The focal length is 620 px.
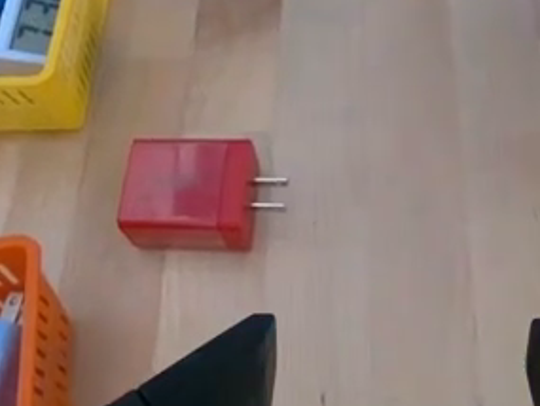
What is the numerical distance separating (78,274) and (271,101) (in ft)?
0.42

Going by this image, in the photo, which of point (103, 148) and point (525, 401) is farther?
point (103, 148)

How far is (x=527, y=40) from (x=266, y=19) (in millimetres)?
143

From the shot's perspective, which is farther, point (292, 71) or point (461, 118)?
point (292, 71)

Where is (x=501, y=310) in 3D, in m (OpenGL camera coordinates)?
(0.102, -0.047, -0.257)

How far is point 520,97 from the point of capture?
304mm

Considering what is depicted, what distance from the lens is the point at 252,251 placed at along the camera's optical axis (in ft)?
0.94

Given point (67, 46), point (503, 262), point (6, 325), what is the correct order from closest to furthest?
point (6, 325) → point (503, 262) → point (67, 46)

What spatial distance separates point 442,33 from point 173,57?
147 mm

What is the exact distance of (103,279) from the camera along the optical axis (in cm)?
29.0

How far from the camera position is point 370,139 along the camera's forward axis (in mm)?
305

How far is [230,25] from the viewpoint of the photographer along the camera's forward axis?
35.0 centimetres

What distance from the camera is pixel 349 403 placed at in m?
0.25

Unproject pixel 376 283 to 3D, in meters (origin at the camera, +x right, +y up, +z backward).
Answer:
(0.048, -0.036, -0.271)

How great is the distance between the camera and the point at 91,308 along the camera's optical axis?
0.28m

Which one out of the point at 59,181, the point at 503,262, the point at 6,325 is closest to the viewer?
the point at 6,325

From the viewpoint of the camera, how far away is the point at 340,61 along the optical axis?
1.081ft

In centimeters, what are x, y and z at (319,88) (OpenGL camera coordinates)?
(2.7, 6.0, -32.3)

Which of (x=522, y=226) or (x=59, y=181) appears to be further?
(x=59, y=181)

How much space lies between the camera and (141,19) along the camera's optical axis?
36.0 centimetres

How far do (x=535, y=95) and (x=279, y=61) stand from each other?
0.443ft

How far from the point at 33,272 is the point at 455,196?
0.18 metres
